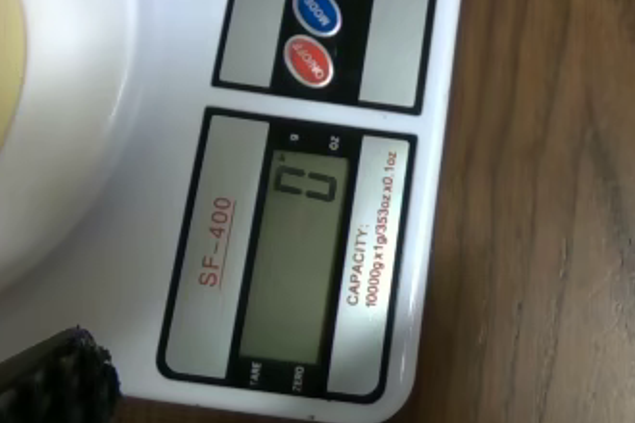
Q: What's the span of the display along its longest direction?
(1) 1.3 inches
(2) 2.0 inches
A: (2) 2.0 inches
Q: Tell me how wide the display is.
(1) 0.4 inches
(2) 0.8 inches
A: (2) 0.8 inches
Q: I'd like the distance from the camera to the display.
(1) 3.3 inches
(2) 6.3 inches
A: (2) 6.3 inches
